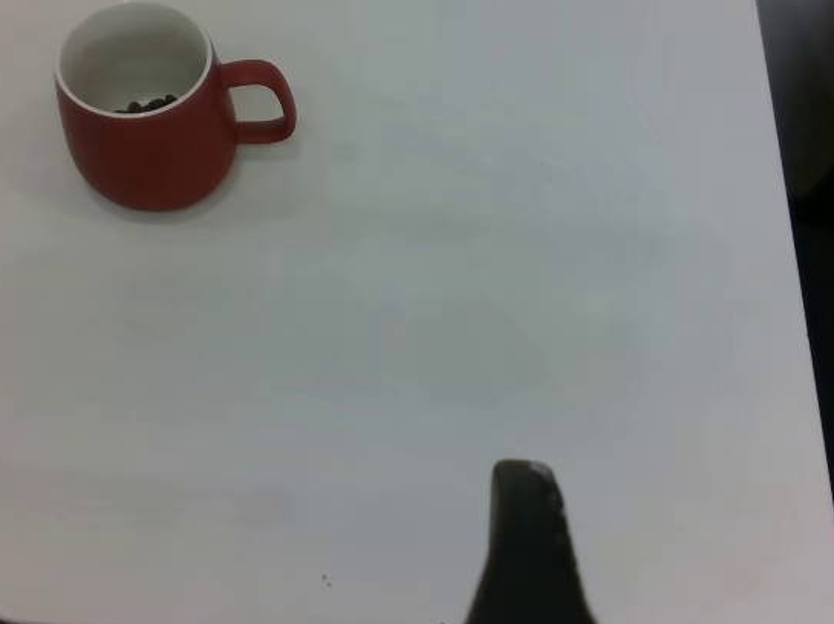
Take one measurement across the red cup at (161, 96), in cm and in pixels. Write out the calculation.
Actual size: about 10.8 cm
Endpoints: (101, 11), (221, 180)
Size in pixels = sqrt((221 - 101)^2 + (180 - 11)^2) = 207 px
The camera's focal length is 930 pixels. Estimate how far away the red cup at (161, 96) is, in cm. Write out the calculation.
Depth = focal length * actual size / size in pixels = 930 * 10.8 / 207 = 48.5 cm
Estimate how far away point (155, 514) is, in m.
0.454
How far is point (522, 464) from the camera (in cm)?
47.1
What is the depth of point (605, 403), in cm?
48.9
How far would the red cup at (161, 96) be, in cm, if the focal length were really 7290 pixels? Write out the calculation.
Depth = focal length * actual size / size in pixels = 7290 * 10.8 / 207 = 380.3 cm
